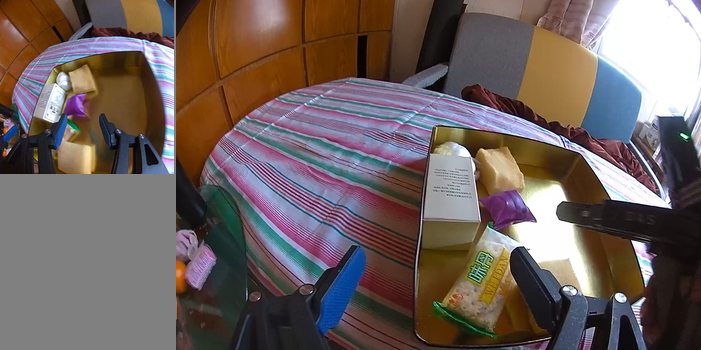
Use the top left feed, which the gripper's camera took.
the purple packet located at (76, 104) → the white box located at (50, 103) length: 6 cm.
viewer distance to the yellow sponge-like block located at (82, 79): 21 cm.
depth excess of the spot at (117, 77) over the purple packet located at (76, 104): 4 cm.
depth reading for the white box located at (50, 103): 18 cm.
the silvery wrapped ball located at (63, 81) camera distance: 22 cm.
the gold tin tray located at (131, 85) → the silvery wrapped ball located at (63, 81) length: 18 cm.
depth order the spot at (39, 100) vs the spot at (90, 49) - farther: The spot at (90, 49).
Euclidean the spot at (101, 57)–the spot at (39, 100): 20 cm.
